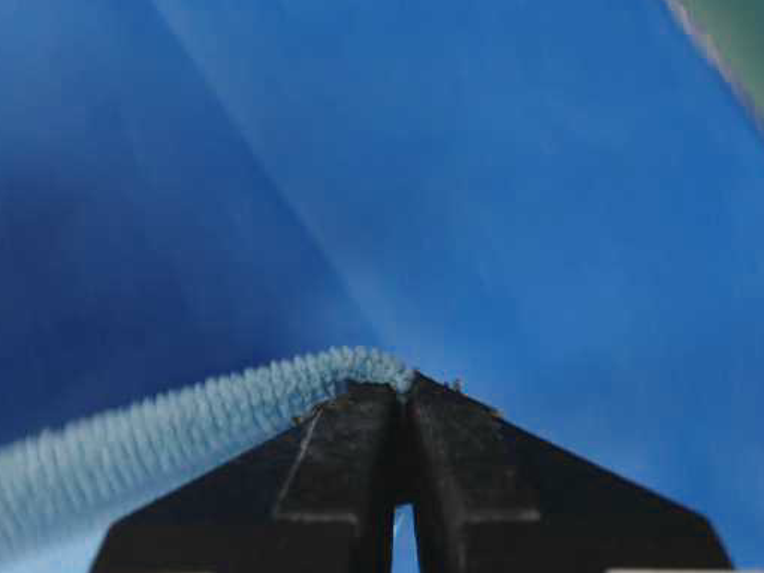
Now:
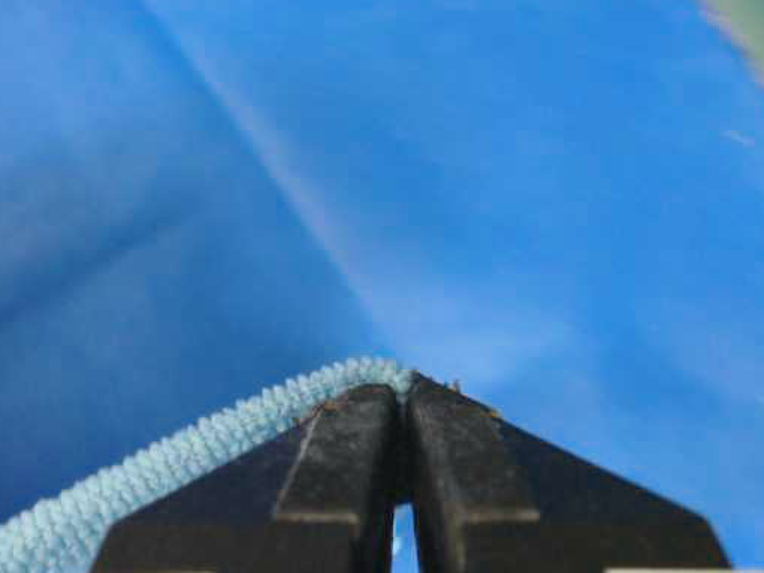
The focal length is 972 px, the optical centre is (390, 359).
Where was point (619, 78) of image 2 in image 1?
[709, 224]
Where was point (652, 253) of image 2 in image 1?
[741, 394]
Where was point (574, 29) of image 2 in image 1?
[666, 177]
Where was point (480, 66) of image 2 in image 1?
[576, 214]
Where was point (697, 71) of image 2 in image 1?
out of view
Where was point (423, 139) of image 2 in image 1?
[524, 286]
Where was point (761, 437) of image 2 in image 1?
out of view
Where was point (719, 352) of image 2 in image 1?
out of view
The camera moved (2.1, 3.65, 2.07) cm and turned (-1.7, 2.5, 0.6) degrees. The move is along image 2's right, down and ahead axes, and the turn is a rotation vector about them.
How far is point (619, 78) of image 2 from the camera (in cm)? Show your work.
In image 1: (709, 224)
Lens distortion: small
Corrected for the turn = (709, 224) rotated by (1.7, -2.5, -0.6) degrees = (662, 193)
Parallax in y = 193 - 78 = 115 px
Pixels from centre = 193 - 359 = -166 px
Depth = (focal length × move down - pixels from centre × move ahead) / parallax = (972 × 3.65 - (-166) × 2.07) / 115 = (3547.8 - (-343.62)) / 115 = 3891.42 / 115 = 33.8 cm
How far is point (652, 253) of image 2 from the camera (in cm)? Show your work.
In image 1: (741, 394)
Lens distortion: small
Corrected for the turn = (741, 394) rotated by (1.7, -2.5, -0.6) degrees = (694, 361)
Parallax in y = 361 - 253 = 108 px
Pixels from centre = 361 - 359 = 2 px
Depth = (focal length × move down - pixels from centre × move ahead) / parallax = (972 × 3.65 - 2 × 2.07) / 108 = (3547.8 - 4.14) / 108 = 3543.66 / 108 = 32.8 cm
